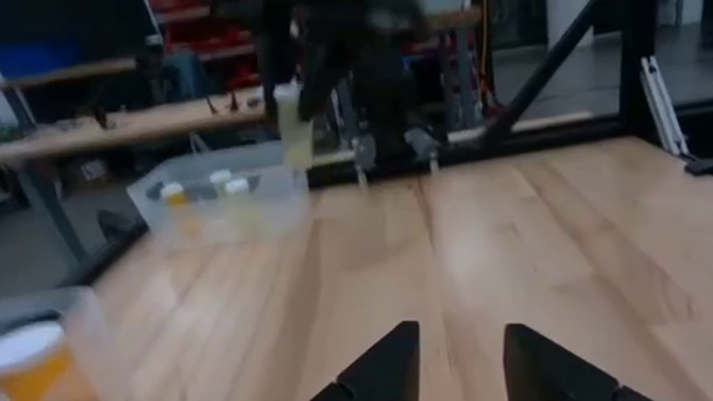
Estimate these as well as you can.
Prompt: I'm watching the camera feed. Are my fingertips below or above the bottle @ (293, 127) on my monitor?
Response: below

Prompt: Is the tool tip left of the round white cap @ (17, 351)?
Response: no

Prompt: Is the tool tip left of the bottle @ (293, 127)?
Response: no

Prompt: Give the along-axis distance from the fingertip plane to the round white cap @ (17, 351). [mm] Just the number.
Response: 164

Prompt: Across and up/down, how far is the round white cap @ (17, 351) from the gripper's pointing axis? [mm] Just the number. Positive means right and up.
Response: (-269, -97)

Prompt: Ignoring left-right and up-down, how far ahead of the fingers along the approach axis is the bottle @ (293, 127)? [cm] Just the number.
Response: 29.6

